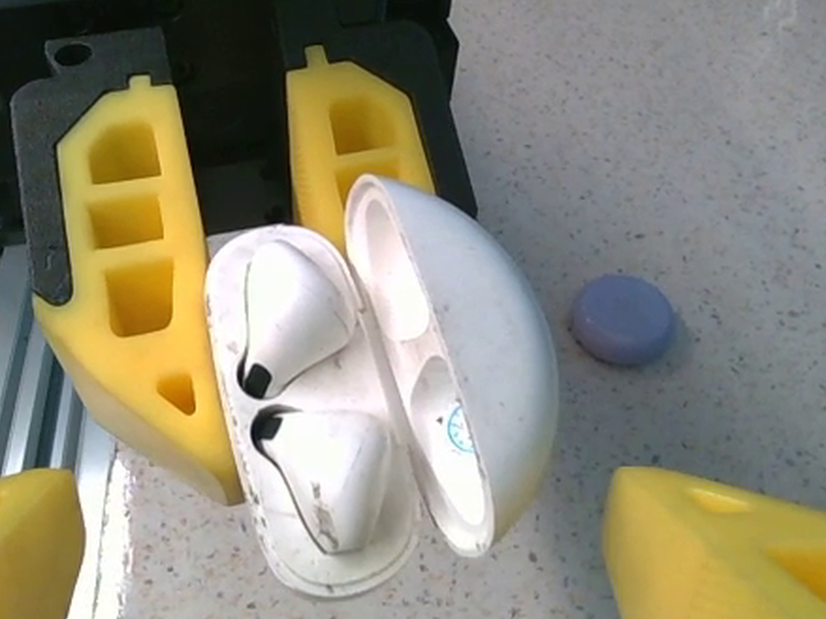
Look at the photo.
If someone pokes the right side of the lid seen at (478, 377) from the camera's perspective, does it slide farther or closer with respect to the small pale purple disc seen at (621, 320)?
farther
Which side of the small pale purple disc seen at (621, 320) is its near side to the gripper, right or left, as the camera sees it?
left
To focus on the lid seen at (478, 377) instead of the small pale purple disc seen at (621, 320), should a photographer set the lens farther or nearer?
nearer
